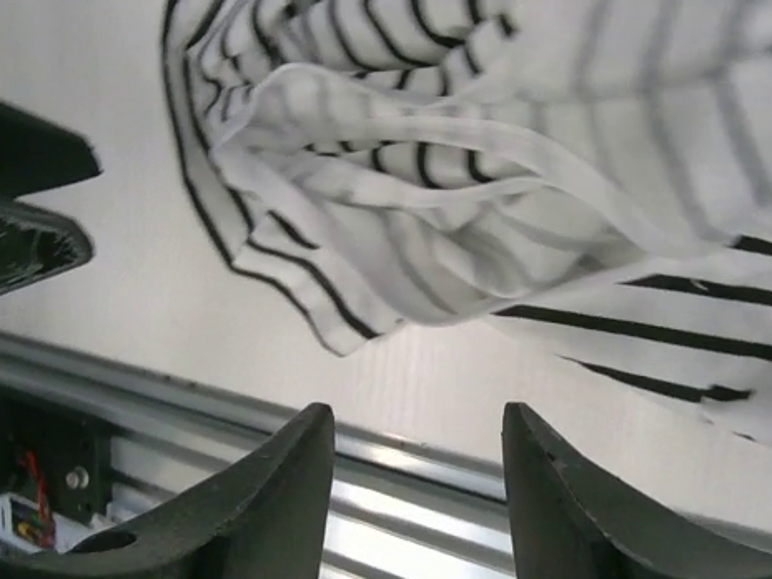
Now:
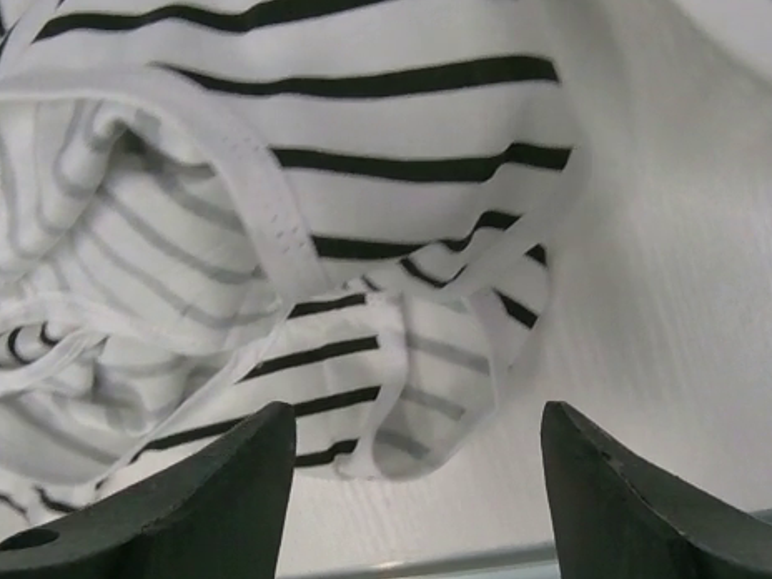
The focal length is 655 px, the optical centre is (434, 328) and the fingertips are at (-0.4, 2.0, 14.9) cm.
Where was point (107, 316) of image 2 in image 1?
[585, 178]
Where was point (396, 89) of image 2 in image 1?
out of view
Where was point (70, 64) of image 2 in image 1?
out of view
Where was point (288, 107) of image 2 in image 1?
out of view
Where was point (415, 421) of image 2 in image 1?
out of view
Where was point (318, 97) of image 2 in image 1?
out of view
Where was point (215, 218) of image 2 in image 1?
out of view
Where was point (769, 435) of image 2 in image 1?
out of view
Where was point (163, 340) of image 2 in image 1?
[634, 225]
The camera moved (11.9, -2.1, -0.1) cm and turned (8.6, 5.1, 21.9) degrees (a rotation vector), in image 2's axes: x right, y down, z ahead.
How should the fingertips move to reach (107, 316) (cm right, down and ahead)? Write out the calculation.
Match in image 1: (585, 178)
Lens distortion: small
With the camera's turn undone = (585, 178) rotated by (-8.6, -5.1, -21.9) degrees = (477, 245)
Disparity in x = 477 - 107 = 370 px
Pixels from centre = 477 - 434 = 43 px
Depth = (focal length * move right - pixels from centre * move ahead) / disparity = (655 * 11.9 - 43 * (-0.1)) / 370 = (7794.5 - (-4.3)) / 370 = 7798.8 / 370 = 21.1 cm
Right of the camera = (x - centre x) * depth / focal length = (107 - 434) * 21.1 / 655 = -10.5 cm
Down from the camera = (y - centre y) * depth / focal length = (316 - 328) * 21.1 / 655 = -0.4 cm
Offset = (right, down, depth) - fingertips = (-10.5, -0.4, 21.1) - (-0.4, 2.0, 14.9) = (-10.1, -2.4, 6.2) cm
Between the fingers? no
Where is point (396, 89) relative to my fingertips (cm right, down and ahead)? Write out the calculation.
Match in image 1: out of view, so can't triangulate
Depth: about 13.2 cm
Right of the camera = (x - centre x) * depth / focal length = (396 - 434) * 13.2 / 655 = -0.8 cm
Down from the camera = (y - centre y) * depth / focal length = (89 - 328) * 13.2 / 655 = -4.8 cm
Offset = (right, down, depth) - fingertips = (-0.8, -4.8, 13.2) - (-0.4, 2.0, 14.9) = (-0.4, -6.8, -1.7) cm
Between the fingers? no
